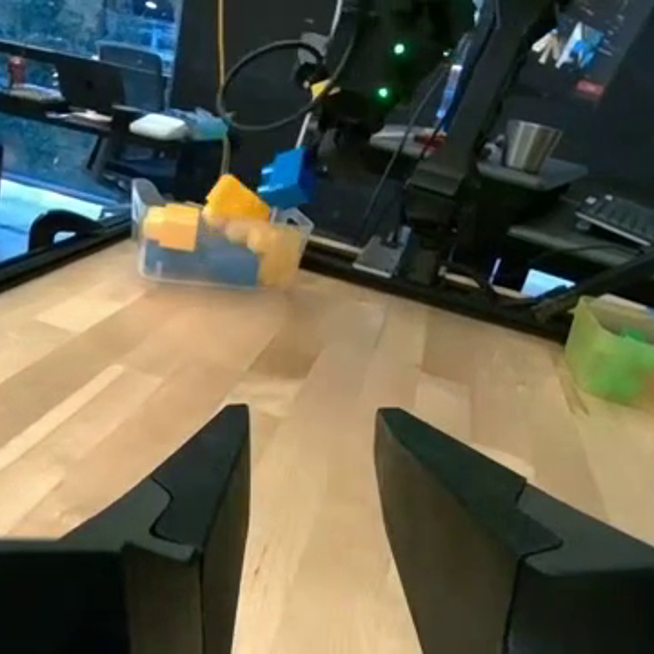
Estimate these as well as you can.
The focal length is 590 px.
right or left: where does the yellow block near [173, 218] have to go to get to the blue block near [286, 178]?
right
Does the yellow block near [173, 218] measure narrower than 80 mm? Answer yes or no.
Yes
